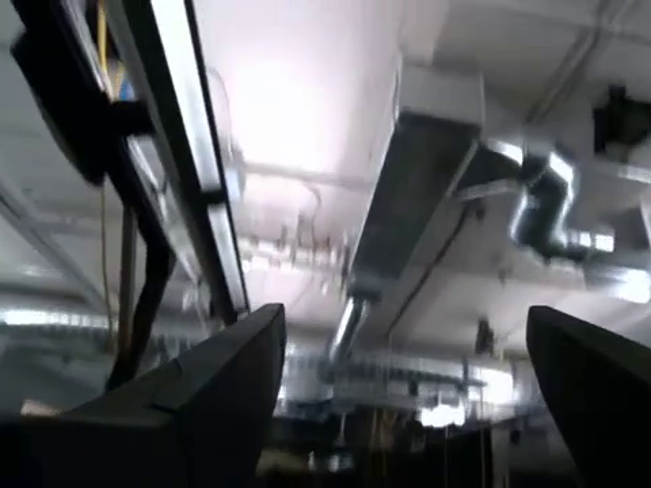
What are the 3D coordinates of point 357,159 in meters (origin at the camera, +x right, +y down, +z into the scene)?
(0.164, -0.421, 2.200)

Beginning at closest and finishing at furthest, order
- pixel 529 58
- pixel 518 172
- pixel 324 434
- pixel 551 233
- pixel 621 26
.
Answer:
pixel 621 26 < pixel 529 58 < pixel 518 172 < pixel 551 233 < pixel 324 434

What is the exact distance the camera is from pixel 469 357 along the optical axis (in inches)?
162.98

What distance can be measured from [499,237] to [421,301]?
1.020m

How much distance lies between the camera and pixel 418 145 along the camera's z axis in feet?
5.694

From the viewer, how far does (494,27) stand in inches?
59.65

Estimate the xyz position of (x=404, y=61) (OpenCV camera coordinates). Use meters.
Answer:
(0.308, -0.702, 1.682)

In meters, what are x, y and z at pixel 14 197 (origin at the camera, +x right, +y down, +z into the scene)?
(-1.901, -0.288, 2.919)

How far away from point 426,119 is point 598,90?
28.47 inches

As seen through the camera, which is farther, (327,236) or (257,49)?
(327,236)

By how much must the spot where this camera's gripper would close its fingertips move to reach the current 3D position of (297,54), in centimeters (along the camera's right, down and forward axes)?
(-12.4, -74.8, 161.8)

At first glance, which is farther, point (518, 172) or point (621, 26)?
point (518, 172)

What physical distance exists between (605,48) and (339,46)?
0.967 m

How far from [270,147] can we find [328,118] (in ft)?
1.198

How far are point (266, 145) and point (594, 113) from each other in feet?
4.856

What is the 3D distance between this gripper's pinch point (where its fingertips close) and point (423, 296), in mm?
3286

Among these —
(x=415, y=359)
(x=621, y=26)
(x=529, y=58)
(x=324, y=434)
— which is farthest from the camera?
(x=324, y=434)

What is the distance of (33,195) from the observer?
2.869 m

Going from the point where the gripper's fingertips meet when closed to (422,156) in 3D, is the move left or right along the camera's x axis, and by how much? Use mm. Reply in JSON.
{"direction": "right", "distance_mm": 378}

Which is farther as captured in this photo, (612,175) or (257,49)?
(612,175)

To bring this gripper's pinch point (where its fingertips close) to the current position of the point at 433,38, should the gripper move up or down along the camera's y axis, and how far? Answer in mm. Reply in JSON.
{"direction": "up", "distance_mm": 774}

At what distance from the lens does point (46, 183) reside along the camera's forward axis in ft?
8.946

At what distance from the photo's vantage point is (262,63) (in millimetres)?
1783

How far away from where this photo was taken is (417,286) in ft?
10.476

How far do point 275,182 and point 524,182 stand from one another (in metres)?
1.264

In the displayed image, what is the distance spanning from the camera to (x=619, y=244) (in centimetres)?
223.6

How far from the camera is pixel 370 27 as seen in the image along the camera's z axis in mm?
1579
